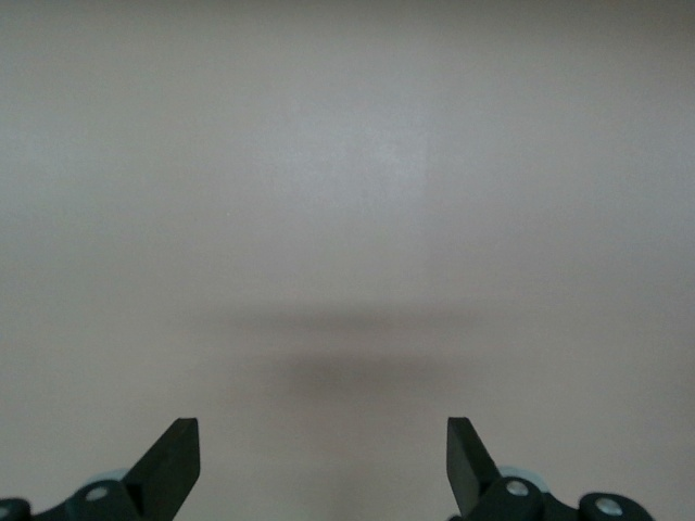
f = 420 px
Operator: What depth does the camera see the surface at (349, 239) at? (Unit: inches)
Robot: Estimated at 22.8 in.
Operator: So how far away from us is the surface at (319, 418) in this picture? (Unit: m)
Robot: The surface at (319, 418) sits about 0.612 m away.
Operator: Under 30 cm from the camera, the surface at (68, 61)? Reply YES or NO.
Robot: NO
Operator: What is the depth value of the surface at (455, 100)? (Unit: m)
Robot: The depth is 0.552 m.
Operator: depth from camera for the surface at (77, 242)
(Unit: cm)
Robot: Estimated at 59.0 cm.
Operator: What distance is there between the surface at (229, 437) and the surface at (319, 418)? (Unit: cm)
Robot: Looks like 13.8 cm.
